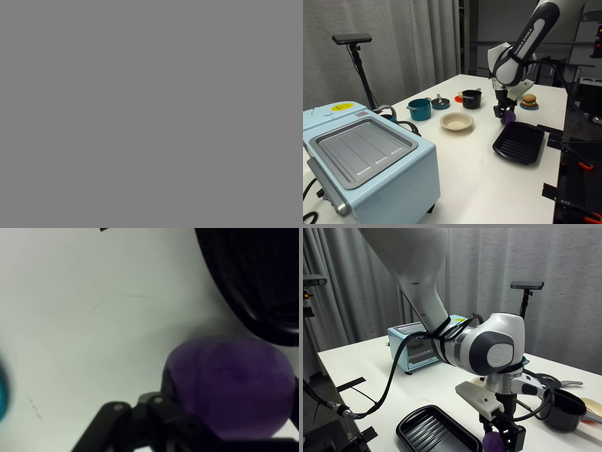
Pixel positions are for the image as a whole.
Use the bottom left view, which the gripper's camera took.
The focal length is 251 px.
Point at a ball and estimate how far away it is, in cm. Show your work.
Position in the image: (230, 375)
Edges: (175, 388), (294, 388)
Apparent size = 294 − 175 = 119 px
Actual size ≈ 6.3 cm
Distance = focal length × actual size ÷ apparent size = 251 × 6.3 ÷ 119 = 13.3 cm
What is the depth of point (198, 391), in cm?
12.6
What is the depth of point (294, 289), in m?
0.162
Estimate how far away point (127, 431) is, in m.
0.112
